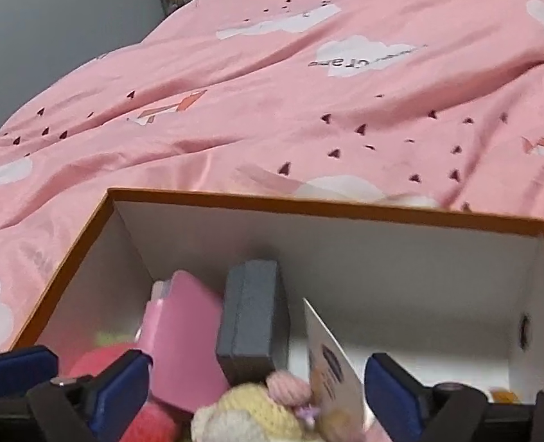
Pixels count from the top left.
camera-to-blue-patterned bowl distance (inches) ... Blue-patterned bowl not found.
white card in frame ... Yep.
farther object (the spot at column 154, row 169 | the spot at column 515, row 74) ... spot at column 515, row 74
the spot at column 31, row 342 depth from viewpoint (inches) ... 10.0
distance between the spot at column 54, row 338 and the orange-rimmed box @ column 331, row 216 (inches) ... 7.4
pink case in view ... Yep.
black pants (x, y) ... Not in this picture.
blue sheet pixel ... Blue sheet not visible.
